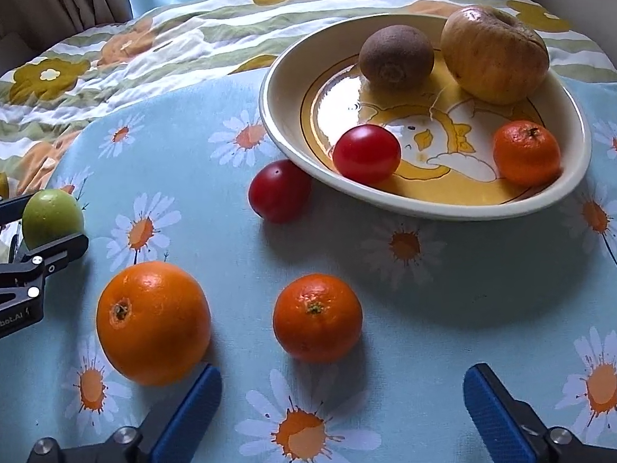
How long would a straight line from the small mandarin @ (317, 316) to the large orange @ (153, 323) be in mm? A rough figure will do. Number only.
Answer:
66
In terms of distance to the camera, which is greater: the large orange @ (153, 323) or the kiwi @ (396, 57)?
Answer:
kiwi
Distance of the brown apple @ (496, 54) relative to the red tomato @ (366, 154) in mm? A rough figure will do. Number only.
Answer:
101
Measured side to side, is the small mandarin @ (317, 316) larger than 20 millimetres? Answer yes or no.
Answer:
Yes.
